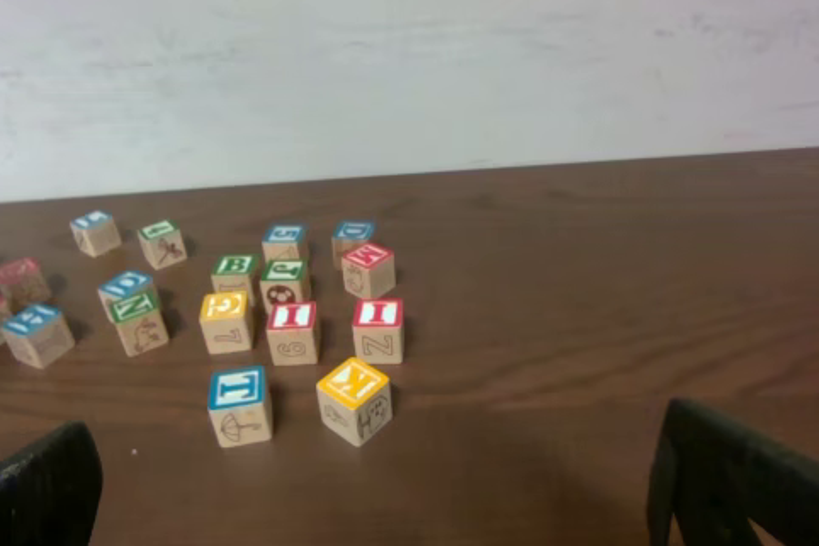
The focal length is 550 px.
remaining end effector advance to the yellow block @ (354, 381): 17.8 centimeters
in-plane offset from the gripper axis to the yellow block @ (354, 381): left: 0.7 centimeters, then down: 11.6 centimeters
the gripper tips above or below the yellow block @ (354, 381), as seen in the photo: below
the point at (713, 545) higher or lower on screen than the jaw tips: lower
